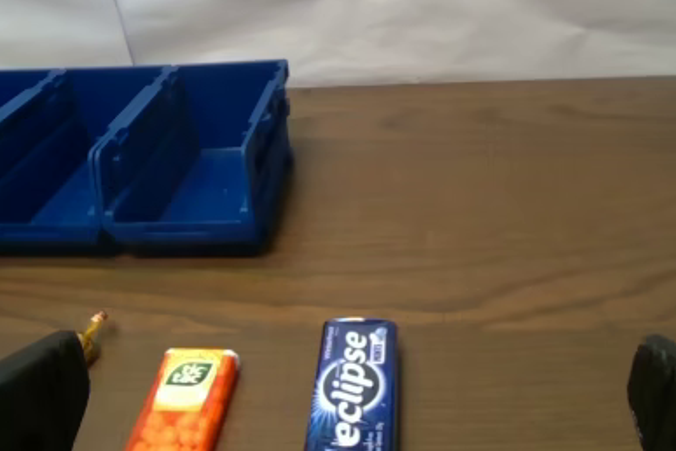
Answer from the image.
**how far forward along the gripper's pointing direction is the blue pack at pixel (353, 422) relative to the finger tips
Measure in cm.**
around 9.0 centimetres

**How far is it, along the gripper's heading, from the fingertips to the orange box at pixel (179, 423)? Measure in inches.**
around 3.8 inches

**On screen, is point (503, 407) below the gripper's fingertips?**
yes

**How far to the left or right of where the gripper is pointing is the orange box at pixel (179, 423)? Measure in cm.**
8.6 centimetres to the left

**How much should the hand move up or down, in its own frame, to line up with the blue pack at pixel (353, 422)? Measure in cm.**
14.3 centimetres down

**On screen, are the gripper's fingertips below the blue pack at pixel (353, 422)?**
no

